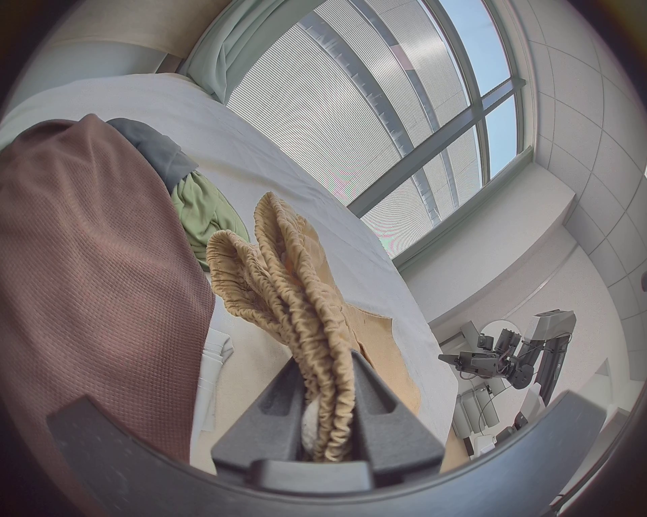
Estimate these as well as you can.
Prompt: what depth is the spot at [456, 202] at
I need it in m. Answer in a sentence.
Response: The spot at [456, 202] lies at roughly 1.709 m from the camera.

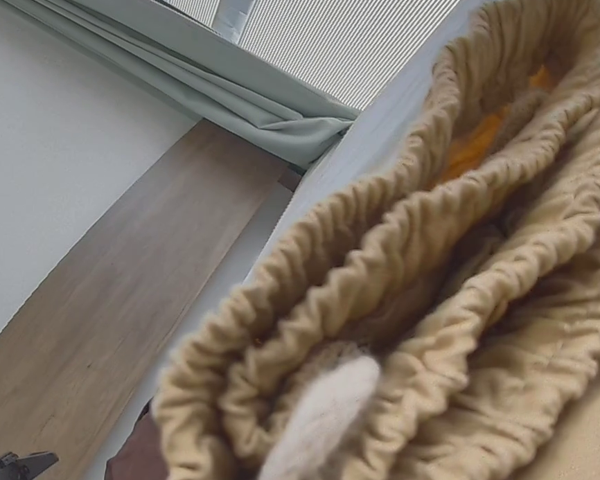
Prompt: what depth is the spot at [321, 176] at
I need it in m. Answer in a sentence.
Response: The spot at [321, 176] lies at roughly 0.959 m from the camera.

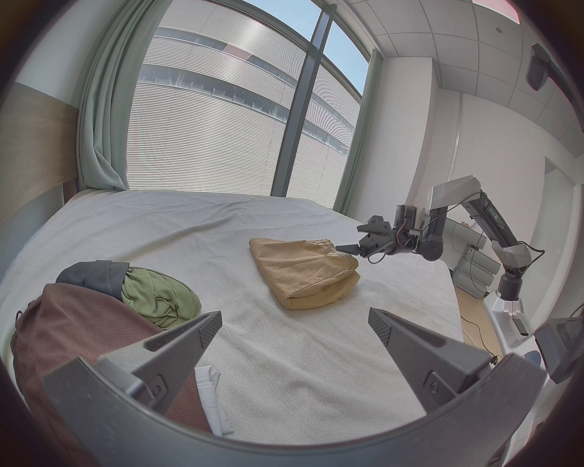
Prompt: what depth is the spot at [197, 127] at
I need it in m. Answer in a sentence.
Response: The spot at [197, 127] lies at roughly 0.864 m from the camera.

